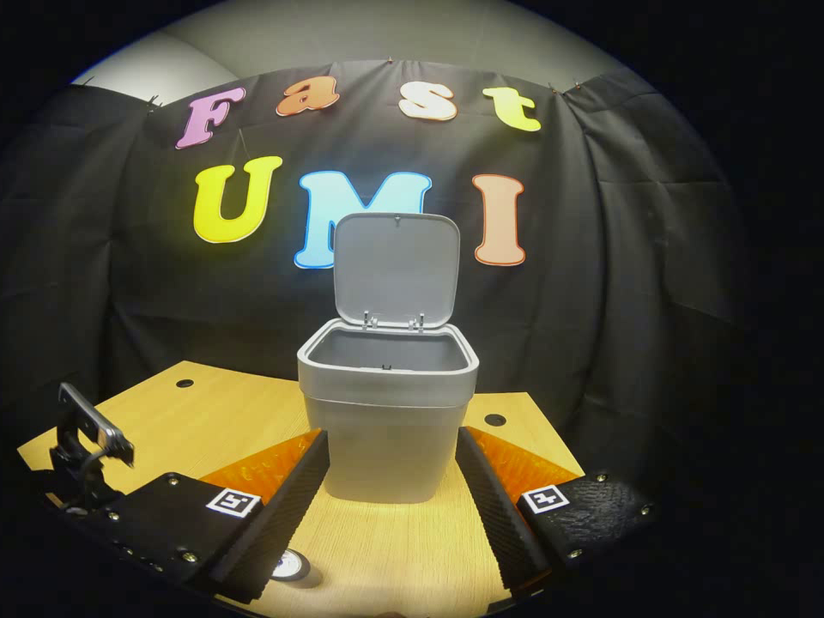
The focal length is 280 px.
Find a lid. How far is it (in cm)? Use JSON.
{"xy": [395, 247], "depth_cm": 39.4}
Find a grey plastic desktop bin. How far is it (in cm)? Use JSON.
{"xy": [387, 361], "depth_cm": 45.6}
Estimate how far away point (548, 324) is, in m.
0.74
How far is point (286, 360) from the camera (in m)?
0.73
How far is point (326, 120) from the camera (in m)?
0.59
